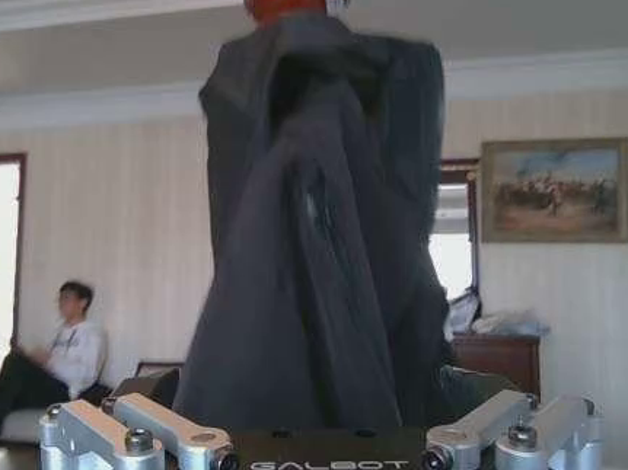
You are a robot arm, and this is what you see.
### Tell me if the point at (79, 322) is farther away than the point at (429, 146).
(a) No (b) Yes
(b) Yes

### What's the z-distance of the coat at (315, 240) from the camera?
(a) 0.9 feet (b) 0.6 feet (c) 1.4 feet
(a) 0.9 feet

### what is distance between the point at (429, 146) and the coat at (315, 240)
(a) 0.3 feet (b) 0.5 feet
(b) 0.5 feet

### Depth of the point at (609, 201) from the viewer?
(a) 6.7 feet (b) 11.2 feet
(b) 11.2 feet

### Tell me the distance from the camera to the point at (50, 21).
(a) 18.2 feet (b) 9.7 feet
(b) 9.7 feet

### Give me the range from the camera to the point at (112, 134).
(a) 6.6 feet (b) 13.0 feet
(b) 13.0 feet

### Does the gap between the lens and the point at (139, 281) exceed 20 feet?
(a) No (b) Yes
(a) No

